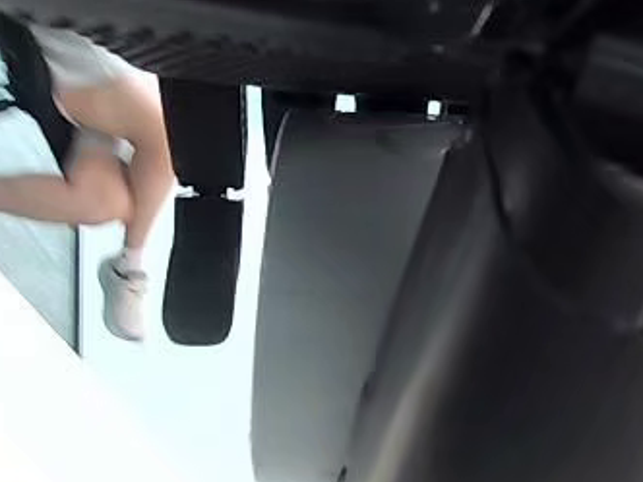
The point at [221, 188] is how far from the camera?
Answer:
Approx. 15.1 centimetres
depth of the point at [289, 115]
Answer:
Approx. 10.2 centimetres
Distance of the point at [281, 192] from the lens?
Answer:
Approx. 9.3 centimetres
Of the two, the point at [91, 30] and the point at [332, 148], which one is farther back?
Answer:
The point at [332, 148]
